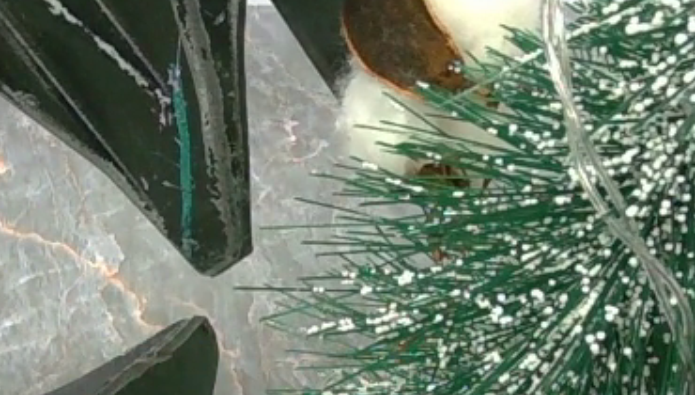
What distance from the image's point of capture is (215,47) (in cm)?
14.2

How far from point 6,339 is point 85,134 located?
27.2 cm

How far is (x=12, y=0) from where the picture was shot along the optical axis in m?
0.152

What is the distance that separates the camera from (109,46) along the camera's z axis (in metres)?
0.148

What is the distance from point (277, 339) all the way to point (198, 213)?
25.7 centimetres

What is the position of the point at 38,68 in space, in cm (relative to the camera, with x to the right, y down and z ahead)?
(-5.6, -2.3, 15.6)

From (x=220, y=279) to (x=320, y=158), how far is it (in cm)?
10.5

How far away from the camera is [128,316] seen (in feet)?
1.337

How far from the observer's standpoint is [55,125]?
158mm

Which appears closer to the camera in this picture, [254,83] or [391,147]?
[391,147]

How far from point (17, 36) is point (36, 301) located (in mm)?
282

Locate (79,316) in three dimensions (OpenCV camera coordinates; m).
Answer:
(-0.128, 0.058, 0.405)

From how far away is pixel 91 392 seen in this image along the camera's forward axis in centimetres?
10.7

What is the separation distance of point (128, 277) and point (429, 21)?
1.021 ft

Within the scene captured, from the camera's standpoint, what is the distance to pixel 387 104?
0.499 ft

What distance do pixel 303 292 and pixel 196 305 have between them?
0.177ft

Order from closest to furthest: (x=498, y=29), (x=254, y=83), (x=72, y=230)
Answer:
(x=498, y=29) → (x=72, y=230) → (x=254, y=83)

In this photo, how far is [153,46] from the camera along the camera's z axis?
0.144 metres

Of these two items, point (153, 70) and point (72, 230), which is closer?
point (153, 70)

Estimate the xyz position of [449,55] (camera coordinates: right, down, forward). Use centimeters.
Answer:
(1.9, -2.5, 14.6)

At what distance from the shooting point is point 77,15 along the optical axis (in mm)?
148

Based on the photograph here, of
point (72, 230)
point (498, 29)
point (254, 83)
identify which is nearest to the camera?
point (498, 29)
